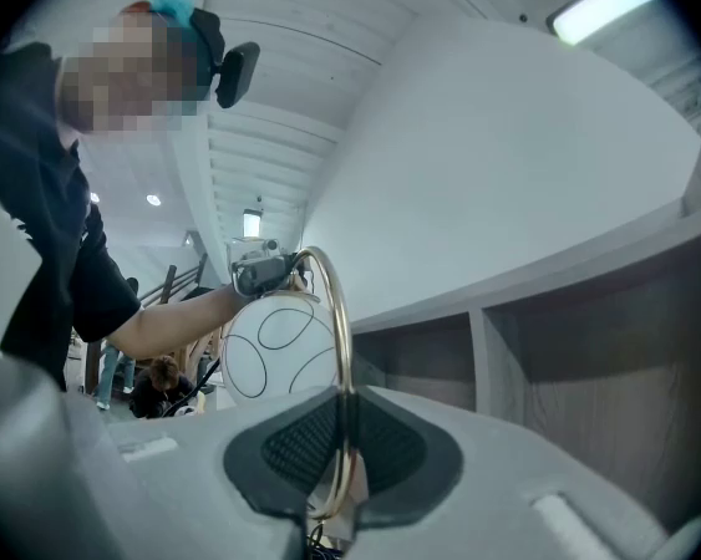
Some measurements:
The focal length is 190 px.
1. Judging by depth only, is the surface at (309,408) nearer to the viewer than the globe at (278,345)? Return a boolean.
True
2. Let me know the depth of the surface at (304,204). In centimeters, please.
About 225.1cm
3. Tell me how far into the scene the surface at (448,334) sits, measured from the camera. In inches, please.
About 12.3in
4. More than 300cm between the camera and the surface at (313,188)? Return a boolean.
False
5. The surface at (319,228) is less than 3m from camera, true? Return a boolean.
True
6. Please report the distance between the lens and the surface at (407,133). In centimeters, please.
About 54.5cm
